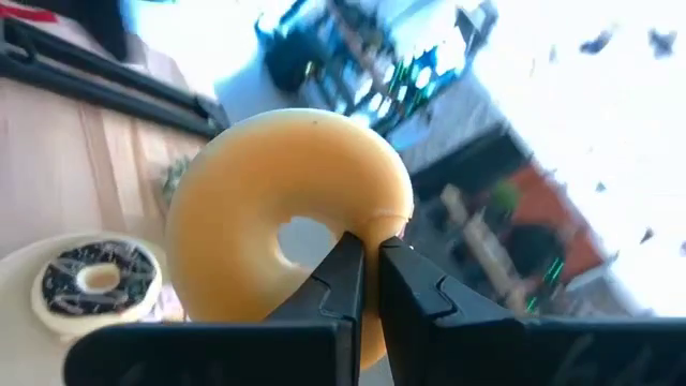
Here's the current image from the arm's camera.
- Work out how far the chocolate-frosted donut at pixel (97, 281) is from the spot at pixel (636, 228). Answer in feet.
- Around 10.7 feet.
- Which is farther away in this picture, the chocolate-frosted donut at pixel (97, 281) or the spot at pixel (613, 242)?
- The spot at pixel (613, 242) is the farther one.
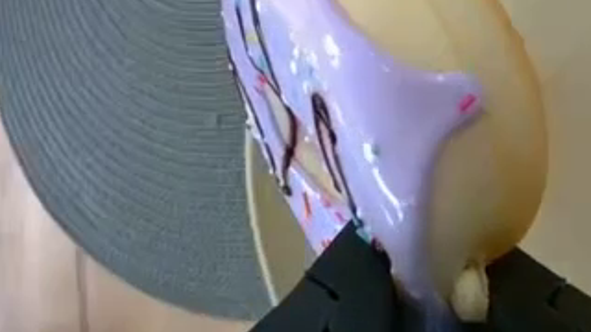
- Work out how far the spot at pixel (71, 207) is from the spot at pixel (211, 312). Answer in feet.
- Around 0.3 feet.
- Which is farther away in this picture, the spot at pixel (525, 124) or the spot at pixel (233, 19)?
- The spot at pixel (233, 19) is the farther one.
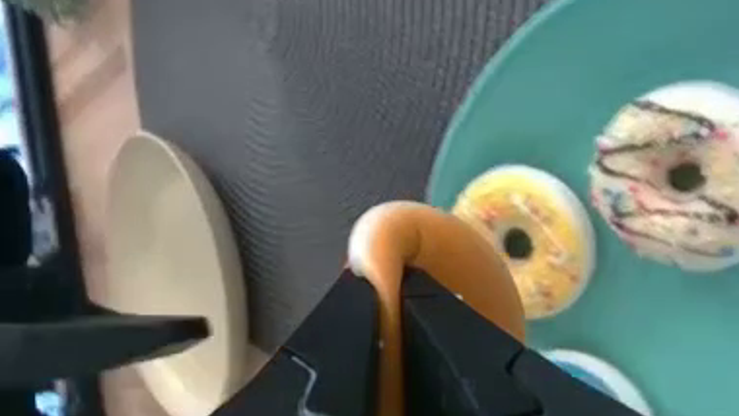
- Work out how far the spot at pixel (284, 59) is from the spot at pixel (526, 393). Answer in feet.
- Around 0.9 feet.
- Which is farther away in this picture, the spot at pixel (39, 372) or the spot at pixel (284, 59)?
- The spot at pixel (284, 59) is the farther one.
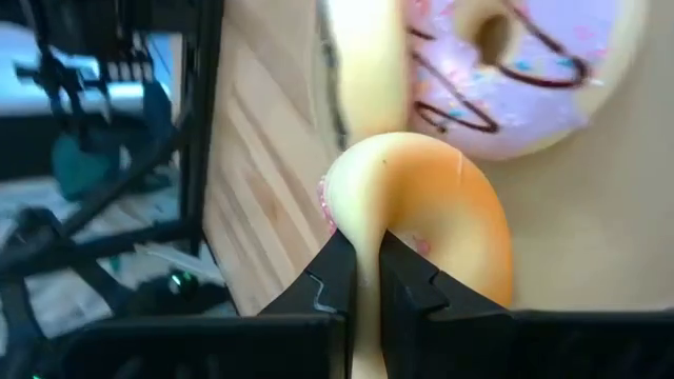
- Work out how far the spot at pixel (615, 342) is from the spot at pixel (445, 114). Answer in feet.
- Around 0.3 feet.
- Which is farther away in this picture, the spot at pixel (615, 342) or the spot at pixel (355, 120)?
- The spot at pixel (355, 120) is the farther one.
